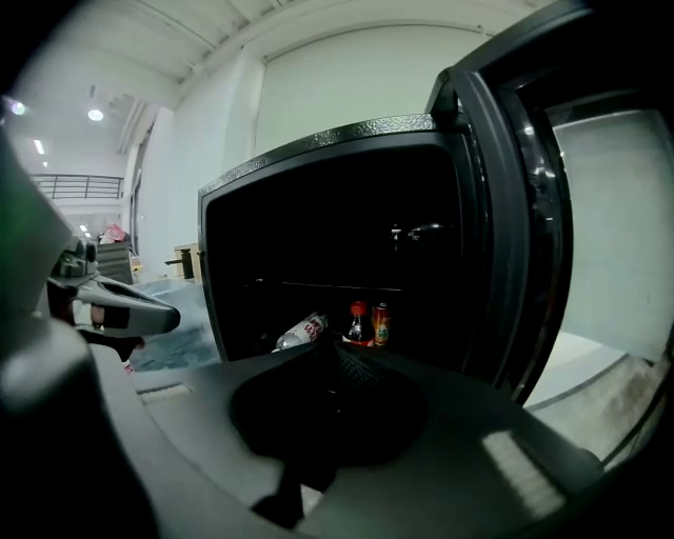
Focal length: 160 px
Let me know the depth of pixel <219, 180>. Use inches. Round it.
Maybe 8 inches.

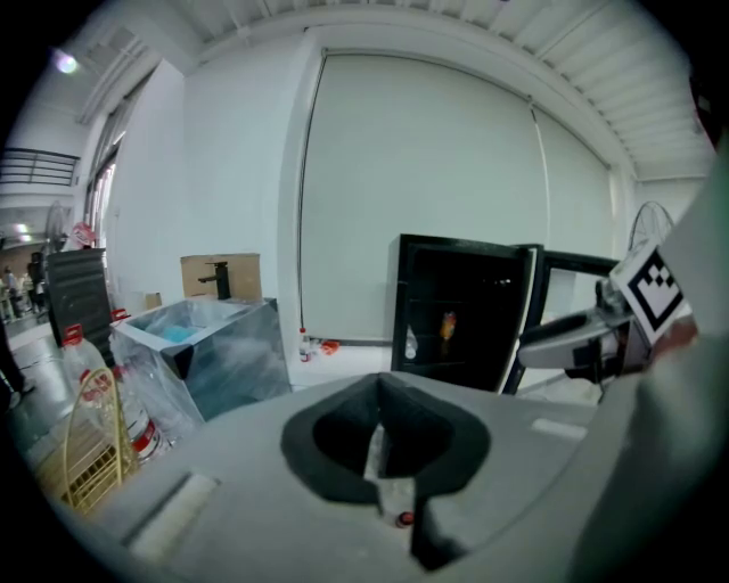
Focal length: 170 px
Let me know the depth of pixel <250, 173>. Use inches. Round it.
Maybe 24 inches.

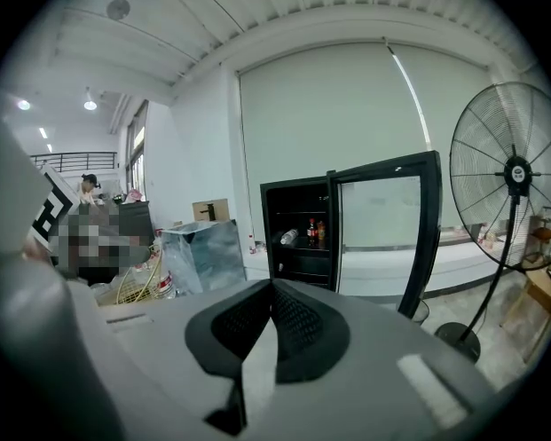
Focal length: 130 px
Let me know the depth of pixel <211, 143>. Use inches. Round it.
Maybe 48 inches.

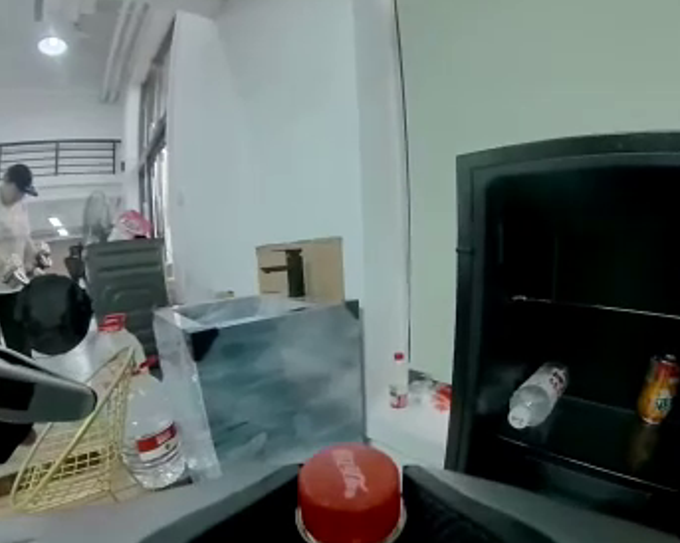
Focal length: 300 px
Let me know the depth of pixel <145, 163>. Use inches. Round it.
Maybe 177 inches.

